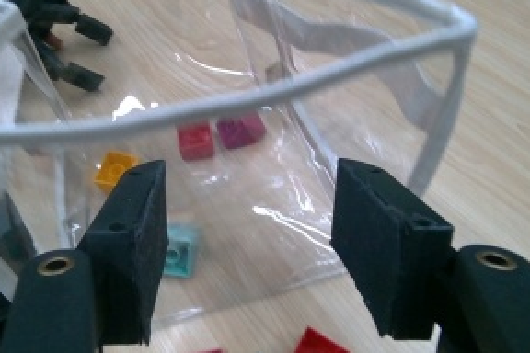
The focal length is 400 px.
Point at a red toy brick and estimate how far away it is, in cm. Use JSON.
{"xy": [195, 138], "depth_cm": 36.5}
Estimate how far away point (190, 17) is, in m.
0.503
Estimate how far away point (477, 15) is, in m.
0.455
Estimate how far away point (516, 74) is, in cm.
40.0
